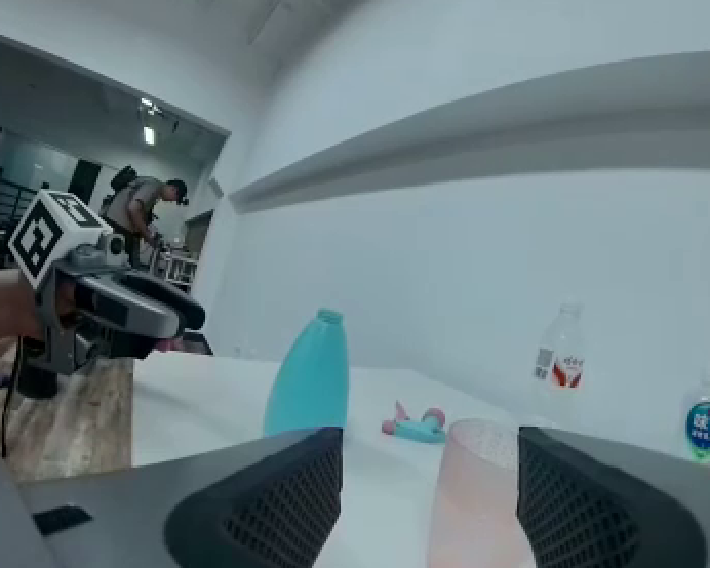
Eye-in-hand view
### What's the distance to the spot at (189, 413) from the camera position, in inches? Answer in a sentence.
The camera sees the spot at (189, 413) at a depth of 11.9 in.

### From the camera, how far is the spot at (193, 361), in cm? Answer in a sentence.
Seen from the camera, the spot at (193, 361) lies at a depth of 45.5 cm.

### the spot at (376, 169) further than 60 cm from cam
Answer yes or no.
Yes.

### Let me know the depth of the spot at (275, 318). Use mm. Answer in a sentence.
The depth of the spot at (275, 318) is 1653 mm.

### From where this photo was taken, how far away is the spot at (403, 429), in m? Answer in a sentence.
From where the picture was taken, the spot at (403, 429) is about 0.363 m away.

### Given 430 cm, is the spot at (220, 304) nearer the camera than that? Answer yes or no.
Yes.

